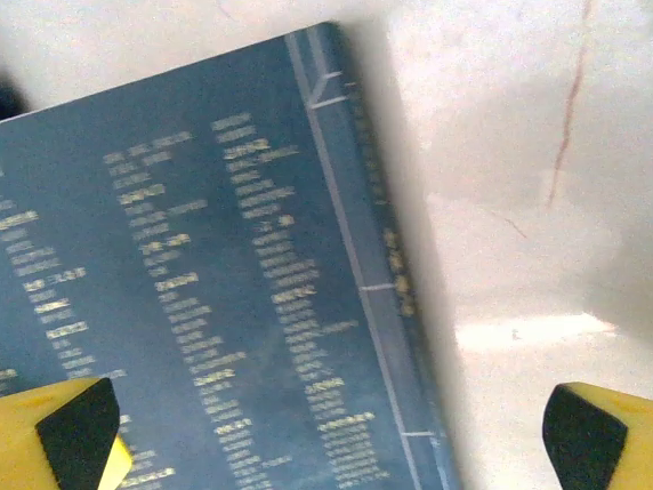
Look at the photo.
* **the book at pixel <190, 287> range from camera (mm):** 117
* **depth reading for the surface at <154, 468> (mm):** 128
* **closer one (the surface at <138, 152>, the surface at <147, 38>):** surface at <138, 152>
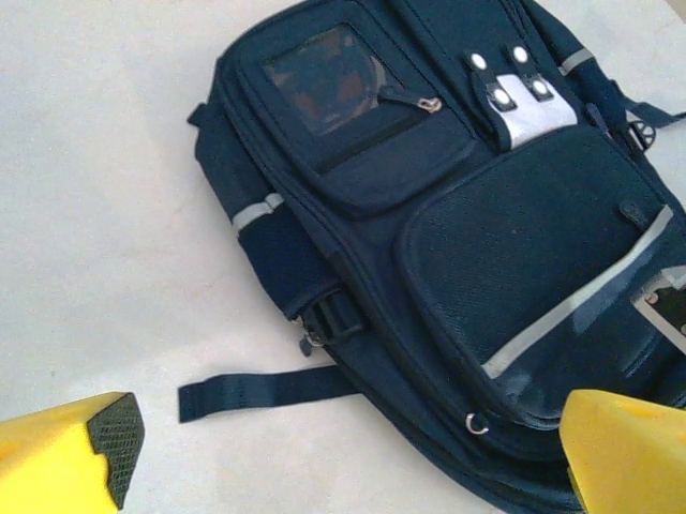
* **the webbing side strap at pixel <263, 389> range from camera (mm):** 314
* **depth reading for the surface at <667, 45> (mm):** 573
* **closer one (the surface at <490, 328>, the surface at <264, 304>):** surface at <490, 328>
